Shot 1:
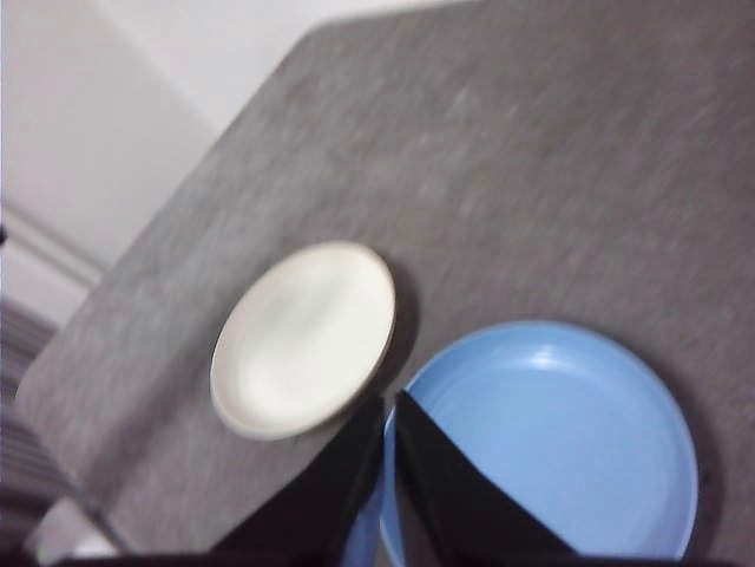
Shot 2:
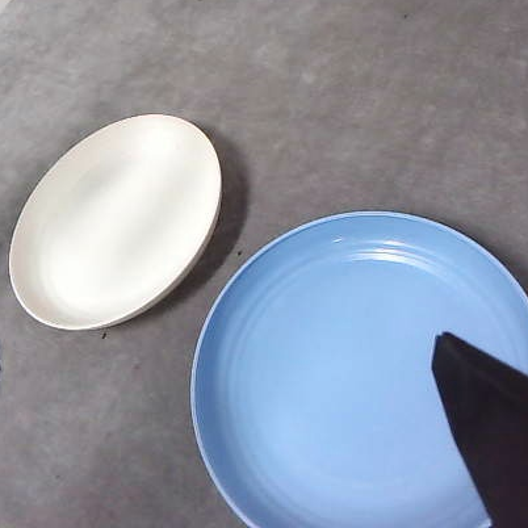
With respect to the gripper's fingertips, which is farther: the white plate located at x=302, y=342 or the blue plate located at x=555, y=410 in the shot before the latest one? The white plate
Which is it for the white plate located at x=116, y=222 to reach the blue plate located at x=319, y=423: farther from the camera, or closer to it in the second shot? Closer
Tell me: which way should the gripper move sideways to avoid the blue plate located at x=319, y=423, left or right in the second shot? Left
